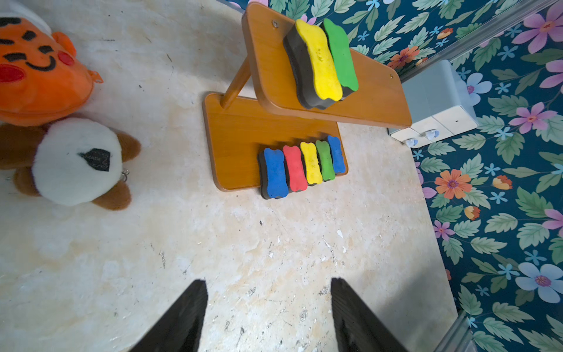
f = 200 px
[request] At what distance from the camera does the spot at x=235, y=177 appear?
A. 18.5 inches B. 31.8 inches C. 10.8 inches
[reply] C.
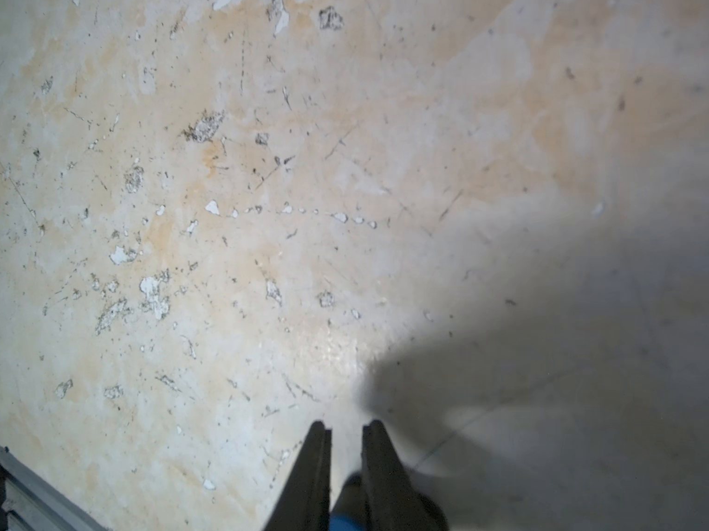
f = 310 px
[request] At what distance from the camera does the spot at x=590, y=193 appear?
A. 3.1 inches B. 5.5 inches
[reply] A.
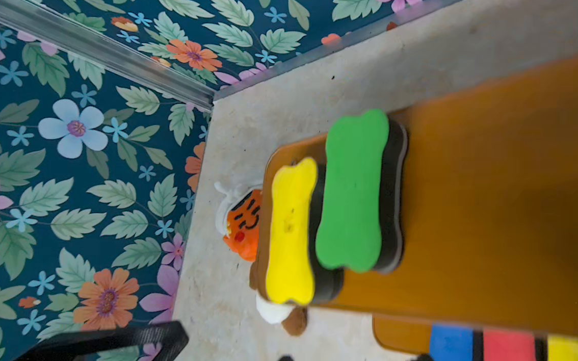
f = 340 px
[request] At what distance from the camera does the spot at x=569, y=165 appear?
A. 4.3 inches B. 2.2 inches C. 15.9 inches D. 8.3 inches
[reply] A.
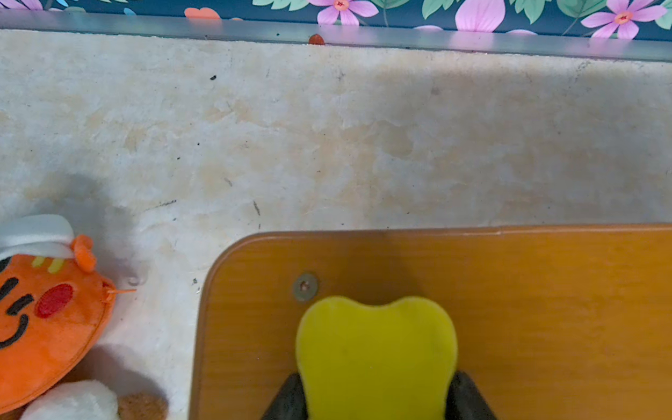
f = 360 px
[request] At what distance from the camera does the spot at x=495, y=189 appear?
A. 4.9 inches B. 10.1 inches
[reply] B.
